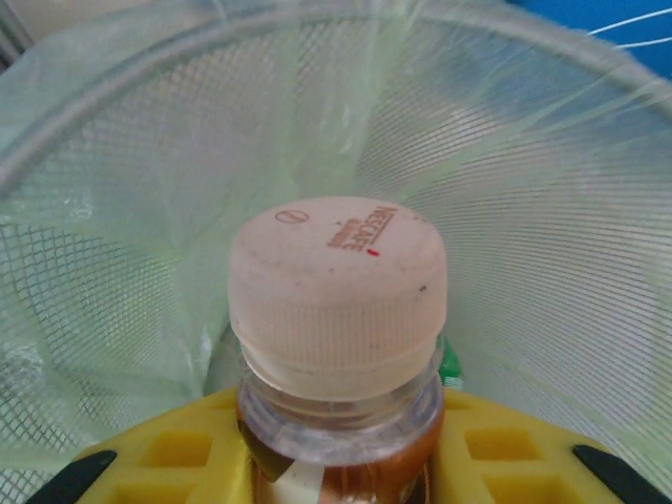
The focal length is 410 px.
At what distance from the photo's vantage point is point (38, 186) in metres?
0.10

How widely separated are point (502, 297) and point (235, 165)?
0.512ft

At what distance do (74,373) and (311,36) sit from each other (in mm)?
128

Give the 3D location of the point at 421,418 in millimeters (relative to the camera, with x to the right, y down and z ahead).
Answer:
(13, 26, 65)

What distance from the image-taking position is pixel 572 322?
0.636ft

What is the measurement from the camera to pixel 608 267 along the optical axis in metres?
0.17

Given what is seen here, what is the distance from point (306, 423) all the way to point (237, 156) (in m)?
0.11

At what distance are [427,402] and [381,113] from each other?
0.398 ft

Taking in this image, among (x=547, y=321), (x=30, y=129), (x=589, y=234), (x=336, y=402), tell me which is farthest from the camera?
(x=547, y=321)

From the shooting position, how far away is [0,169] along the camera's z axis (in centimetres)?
9.2

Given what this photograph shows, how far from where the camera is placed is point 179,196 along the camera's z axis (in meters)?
0.14

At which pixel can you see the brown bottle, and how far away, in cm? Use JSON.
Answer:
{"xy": [336, 298], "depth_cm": 5.5}

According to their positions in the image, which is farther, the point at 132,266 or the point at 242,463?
the point at 132,266

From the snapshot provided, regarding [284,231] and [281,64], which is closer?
[284,231]

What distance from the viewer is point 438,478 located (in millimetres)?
66

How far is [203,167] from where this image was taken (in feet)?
0.45

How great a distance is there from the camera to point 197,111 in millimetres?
122

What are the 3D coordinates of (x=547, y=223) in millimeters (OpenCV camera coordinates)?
(92, -12, 179)
